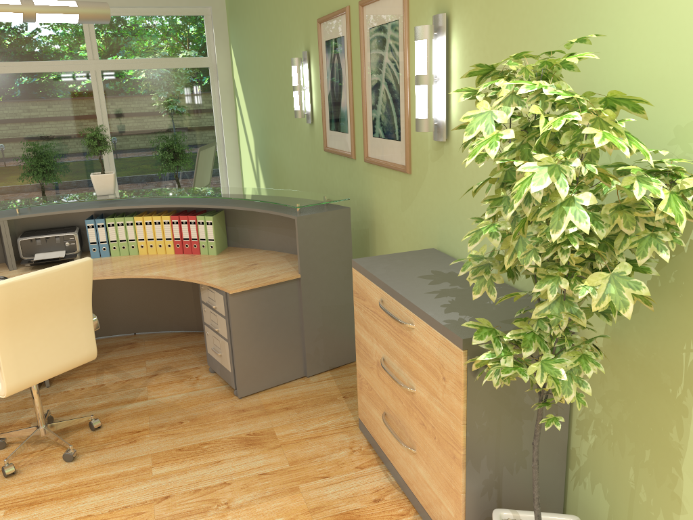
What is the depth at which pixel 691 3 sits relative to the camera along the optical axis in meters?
1.59

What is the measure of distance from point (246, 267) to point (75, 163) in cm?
565

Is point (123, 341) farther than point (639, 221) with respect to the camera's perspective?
Yes

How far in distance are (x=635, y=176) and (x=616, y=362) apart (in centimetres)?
90

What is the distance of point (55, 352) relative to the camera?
3.00 metres

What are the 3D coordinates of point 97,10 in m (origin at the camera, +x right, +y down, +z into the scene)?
(-1.47, -1.47, 3.55)

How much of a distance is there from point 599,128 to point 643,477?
4.11 ft

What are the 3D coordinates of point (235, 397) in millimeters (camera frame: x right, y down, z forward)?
(-689, 852, 3715)

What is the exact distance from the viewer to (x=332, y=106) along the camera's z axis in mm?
4533

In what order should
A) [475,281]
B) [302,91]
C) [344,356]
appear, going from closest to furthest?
[475,281] < [344,356] < [302,91]

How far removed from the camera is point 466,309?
2293mm

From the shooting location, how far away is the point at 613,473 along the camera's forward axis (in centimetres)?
211

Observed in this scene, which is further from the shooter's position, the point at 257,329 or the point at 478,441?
the point at 257,329

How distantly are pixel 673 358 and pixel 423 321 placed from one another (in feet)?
2.82

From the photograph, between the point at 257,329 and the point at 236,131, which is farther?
the point at 236,131

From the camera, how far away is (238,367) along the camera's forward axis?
3.64 m

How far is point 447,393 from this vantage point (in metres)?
2.19

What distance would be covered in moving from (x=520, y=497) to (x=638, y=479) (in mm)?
466

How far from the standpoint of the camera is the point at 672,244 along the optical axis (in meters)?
1.54

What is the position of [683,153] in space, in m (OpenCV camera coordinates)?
(0.94, -0.30, 1.67)

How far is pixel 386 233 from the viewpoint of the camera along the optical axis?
3.84m

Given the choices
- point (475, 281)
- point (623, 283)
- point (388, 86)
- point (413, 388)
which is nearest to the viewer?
point (623, 283)

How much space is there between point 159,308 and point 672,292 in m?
3.85
